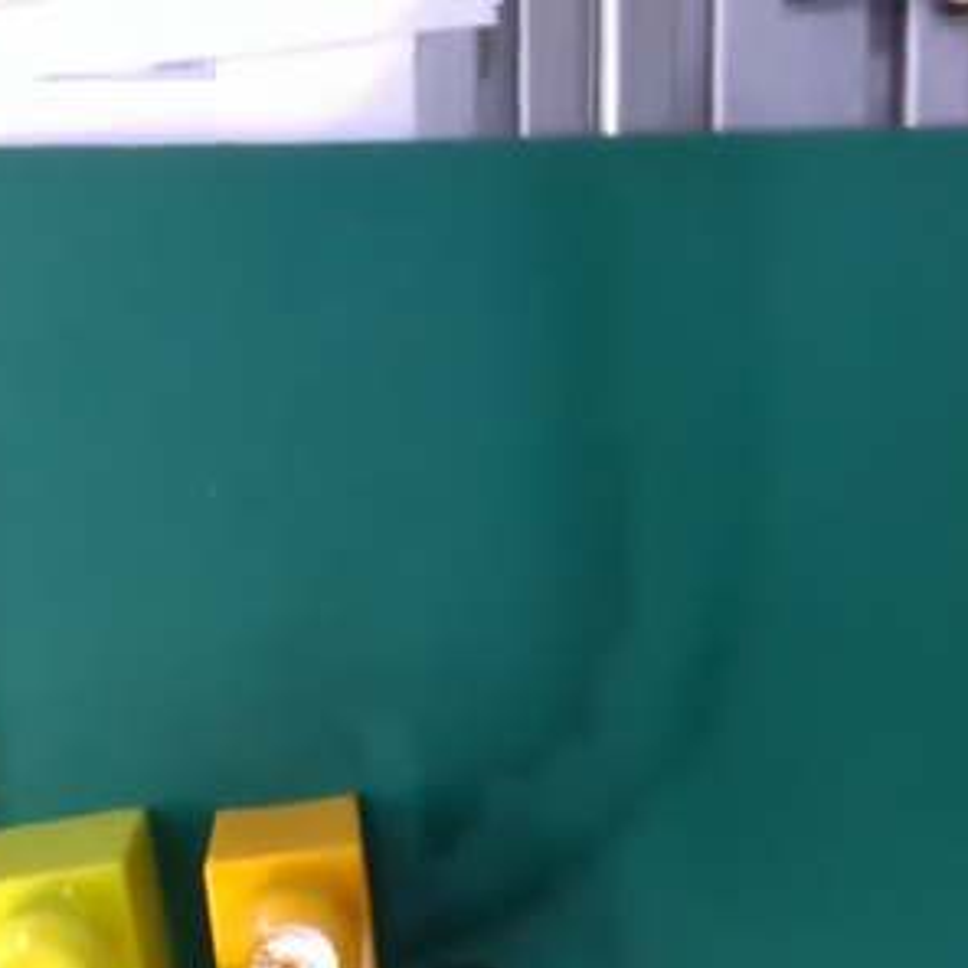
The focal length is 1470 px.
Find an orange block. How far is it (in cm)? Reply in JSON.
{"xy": [289, 894], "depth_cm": 28.0}
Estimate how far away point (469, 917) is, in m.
0.332
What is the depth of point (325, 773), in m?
0.327
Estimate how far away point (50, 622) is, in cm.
32.2
